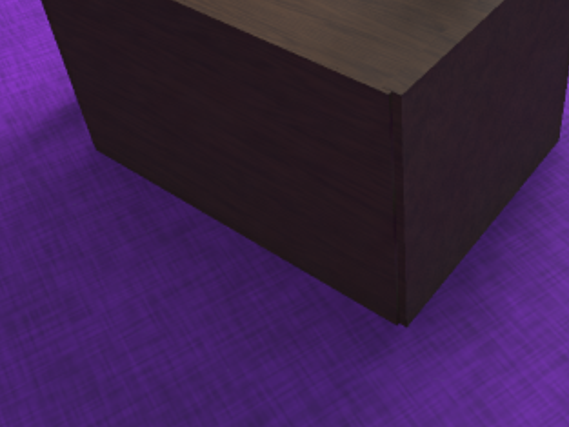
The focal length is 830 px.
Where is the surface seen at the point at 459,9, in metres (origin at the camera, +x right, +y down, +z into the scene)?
(0.133, -0.156, 0.619)

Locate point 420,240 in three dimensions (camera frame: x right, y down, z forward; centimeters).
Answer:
(11.4, 2.3, 69.6)

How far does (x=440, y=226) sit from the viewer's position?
0.718m

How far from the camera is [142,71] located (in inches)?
30.62

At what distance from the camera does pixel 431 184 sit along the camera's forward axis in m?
0.663

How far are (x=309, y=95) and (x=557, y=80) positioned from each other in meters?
0.315

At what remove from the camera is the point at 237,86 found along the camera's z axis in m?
0.684

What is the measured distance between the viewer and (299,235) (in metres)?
0.776

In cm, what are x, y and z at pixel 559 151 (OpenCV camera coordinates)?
(30.0, -6.6, 88.3)

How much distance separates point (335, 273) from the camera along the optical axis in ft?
2.544

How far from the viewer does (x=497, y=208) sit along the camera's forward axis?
0.820 metres

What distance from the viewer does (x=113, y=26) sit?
760 mm

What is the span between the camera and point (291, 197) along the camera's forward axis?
2.428 ft
